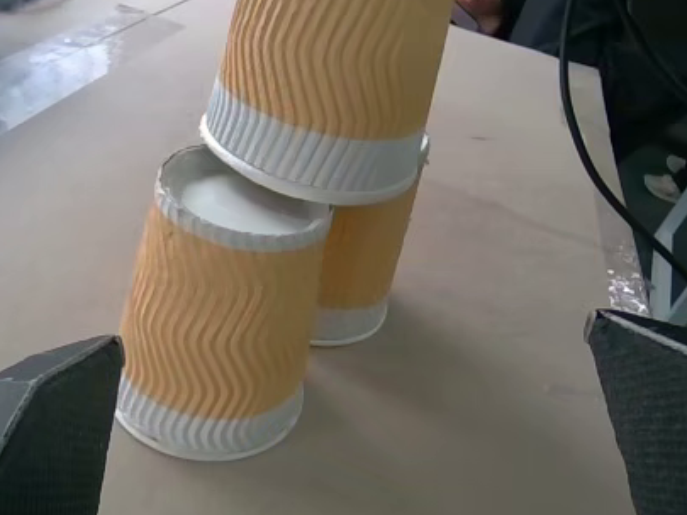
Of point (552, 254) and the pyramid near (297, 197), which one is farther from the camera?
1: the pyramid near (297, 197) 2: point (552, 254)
2
